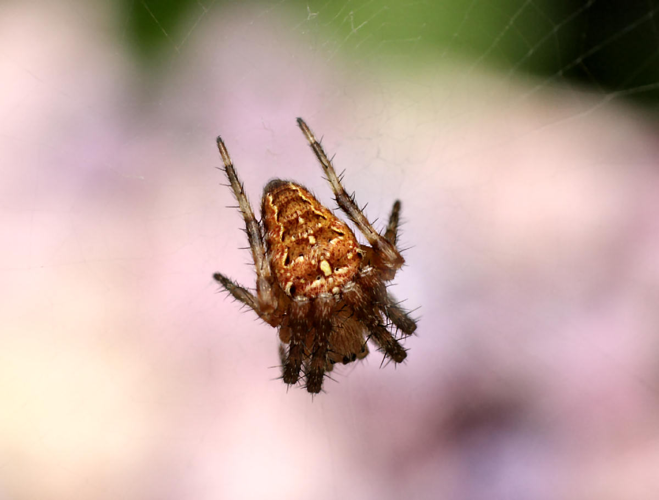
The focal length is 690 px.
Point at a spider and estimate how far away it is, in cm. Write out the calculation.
Location: (319, 275)
Opposite edges: (221, 138), (355, 359)
Size in pixels = sqrt((355 - 221)^2 + (359 - 138)^2) = 258 px
Actual size: about 1.1 cm
Depth = focal length * actual size / size in pixels = 690 * 1.1 / 258 = 2.9 cm
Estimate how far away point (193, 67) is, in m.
0.041
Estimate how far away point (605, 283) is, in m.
0.039
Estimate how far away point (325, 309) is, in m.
0.031
